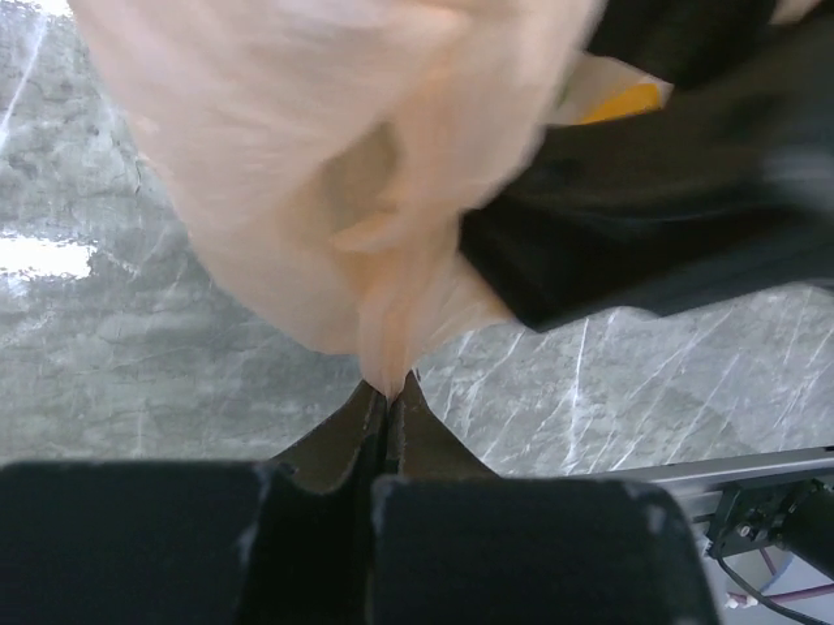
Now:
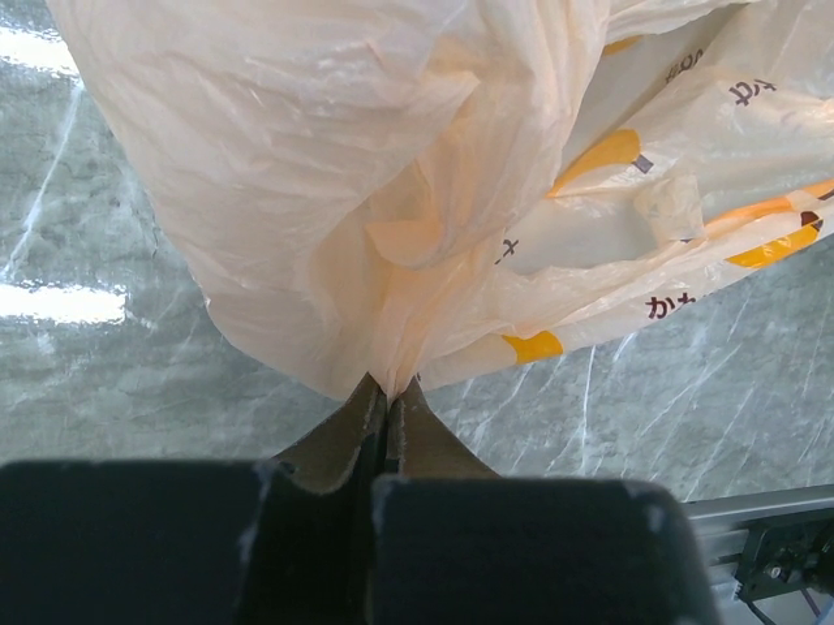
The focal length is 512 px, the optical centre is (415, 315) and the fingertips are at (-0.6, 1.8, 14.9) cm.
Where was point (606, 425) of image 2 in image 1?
[597, 387]
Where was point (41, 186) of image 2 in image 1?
[7, 107]
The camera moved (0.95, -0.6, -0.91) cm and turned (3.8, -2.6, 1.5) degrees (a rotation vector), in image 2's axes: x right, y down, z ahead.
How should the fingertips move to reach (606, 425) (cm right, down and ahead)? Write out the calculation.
In image 1: (597, 387)
Lens distortion: small
Without the rotation = (597, 387) rotated by (-3.8, 2.6, -1.5) degrees = (628, 418)
Parallax in x = 628 - 606 = 22 px
Pixels from centre = 628 - 415 = 213 px
Depth = (focal length * move right - pixels from centre * move ahead) / parallax = (512 * 0.95 - 213 * (-0.91)) / 22 = (486.4 - (-193.83)) / 22 = 680.23 / 22 = 30.9 cm
Right of the camera = (x - centre x) * depth / focal length = (606 - 415) * 30.9 / 512 = 11.5 cm
Down from the camera = (y - centre y) * depth / focal length = (425 - 315) * 30.9 / 512 = 6.6 cm
Offset = (right, down, depth) - fingertips = (11.5, 6.6, 30.9) - (-0.6, 1.8, 14.9) = (12.1, 4.8, 16.0) cm
Between the fingers? no
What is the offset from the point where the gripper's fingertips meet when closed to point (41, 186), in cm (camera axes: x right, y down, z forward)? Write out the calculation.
In image 1: (7, 107)
Lens distortion: small
Without the rotation = (7, 107) rotated by (-3.8, 2.6, -1.5) degrees = (48, 162)
Parallax in y = 162 - 186 = -24 px
Pixels from centre = 162 - 315 = -153 px
Depth = (focal length * move down - pixels from centre * move ahead) / parallax = (512 * (-0.6) - (-153) * (-0.91)) / (-24) = (-307.2 - 139.23) / (-24) = -446.43 / (-24) = 18.6 cm
Right of the camera: about -13.8 cm
Down from the camera: about -4.8 cm
Offset = (right, down, depth) - fingertips = (-13.8, -4.8, 18.6) - (-0.6, 1.8, 14.9) = (-13.2, -6.6, 3.7) cm
Between the fingers? no
